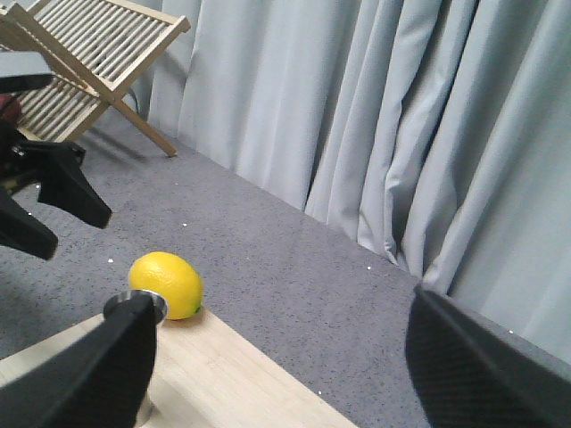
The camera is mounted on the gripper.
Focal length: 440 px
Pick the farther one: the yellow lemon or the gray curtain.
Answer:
gray curtain
